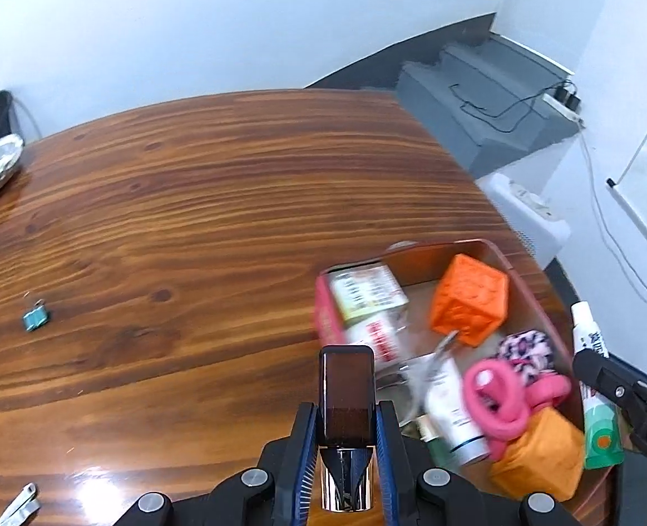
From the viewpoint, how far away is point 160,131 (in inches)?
20.09

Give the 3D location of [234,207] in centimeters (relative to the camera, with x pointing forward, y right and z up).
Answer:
(38.4, -10.2, 6.6)

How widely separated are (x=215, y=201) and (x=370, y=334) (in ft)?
0.85

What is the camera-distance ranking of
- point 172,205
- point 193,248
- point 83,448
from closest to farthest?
point 83,448
point 193,248
point 172,205

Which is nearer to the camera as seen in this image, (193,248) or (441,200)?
(193,248)

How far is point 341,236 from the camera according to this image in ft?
1.21

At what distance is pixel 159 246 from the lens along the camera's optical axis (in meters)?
0.34

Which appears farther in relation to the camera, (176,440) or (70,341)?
(70,341)

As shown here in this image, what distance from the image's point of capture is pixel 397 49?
1.61 meters

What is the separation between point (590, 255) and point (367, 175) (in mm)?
1095

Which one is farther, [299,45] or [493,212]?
[299,45]

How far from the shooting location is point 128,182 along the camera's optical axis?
0.41 m

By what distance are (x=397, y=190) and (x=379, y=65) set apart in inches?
63.42

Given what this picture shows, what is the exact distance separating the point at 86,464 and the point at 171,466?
7.6 cm

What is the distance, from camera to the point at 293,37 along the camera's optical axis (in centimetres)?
149.9

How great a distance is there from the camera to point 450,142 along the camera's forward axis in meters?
1.30

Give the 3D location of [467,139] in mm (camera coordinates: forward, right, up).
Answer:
(1190, 540, 497)

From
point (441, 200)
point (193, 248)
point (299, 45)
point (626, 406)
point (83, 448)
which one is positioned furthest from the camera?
point (299, 45)

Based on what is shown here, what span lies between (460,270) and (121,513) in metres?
0.33

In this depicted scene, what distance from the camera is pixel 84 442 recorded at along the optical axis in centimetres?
19.4

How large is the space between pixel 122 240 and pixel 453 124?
131.6 cm

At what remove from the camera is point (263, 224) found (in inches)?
14.50

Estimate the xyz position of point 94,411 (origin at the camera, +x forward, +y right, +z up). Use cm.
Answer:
(21.3, -18.8, -10.9)
